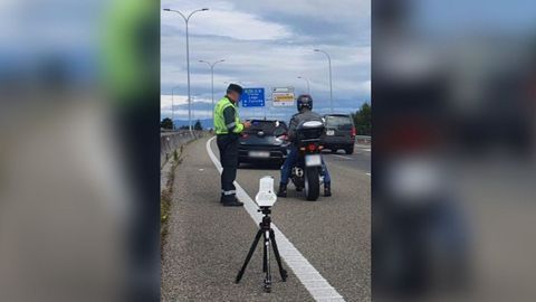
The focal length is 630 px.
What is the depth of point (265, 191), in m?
5.066
